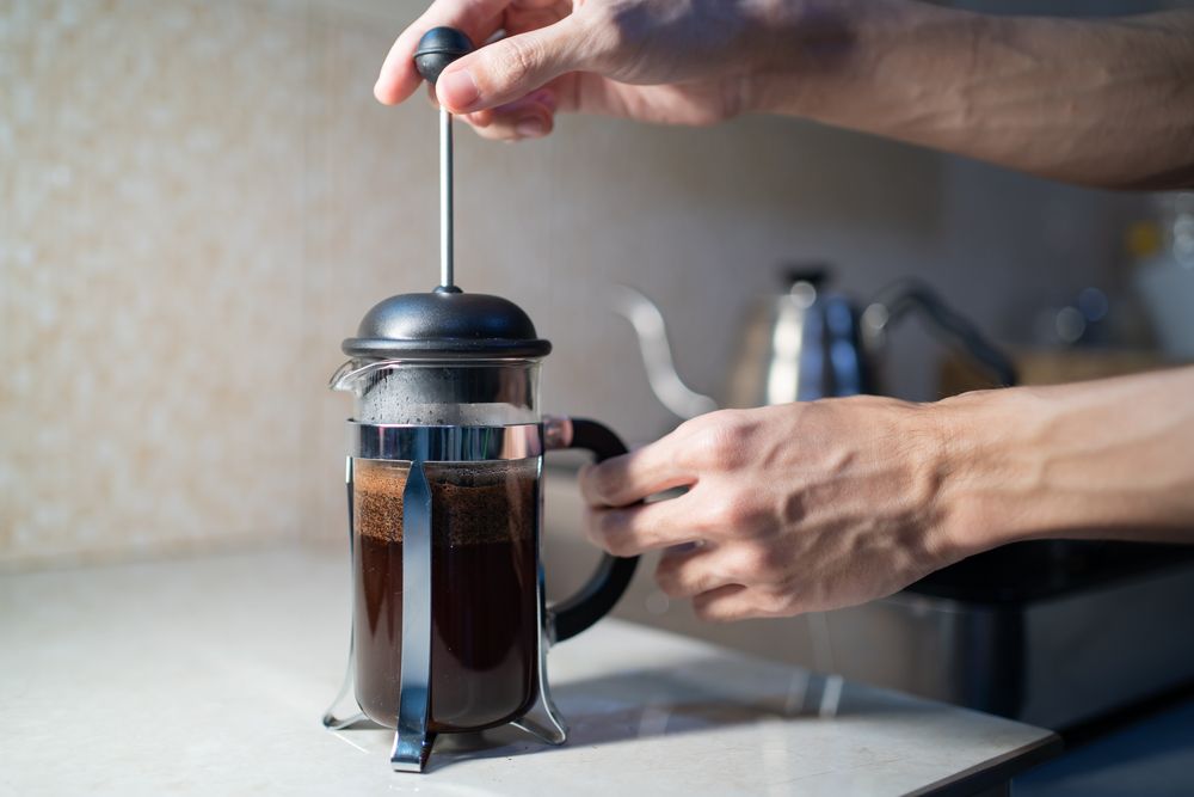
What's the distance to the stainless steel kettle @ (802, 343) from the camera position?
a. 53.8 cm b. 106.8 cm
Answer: b.
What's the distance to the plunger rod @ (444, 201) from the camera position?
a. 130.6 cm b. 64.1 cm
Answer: b.
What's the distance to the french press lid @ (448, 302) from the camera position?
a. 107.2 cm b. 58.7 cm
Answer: b.
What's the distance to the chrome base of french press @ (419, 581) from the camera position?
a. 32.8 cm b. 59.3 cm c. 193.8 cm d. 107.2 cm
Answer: b.
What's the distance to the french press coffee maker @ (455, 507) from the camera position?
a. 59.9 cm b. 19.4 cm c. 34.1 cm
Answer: a.
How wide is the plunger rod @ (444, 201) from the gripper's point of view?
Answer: 0.5 cm
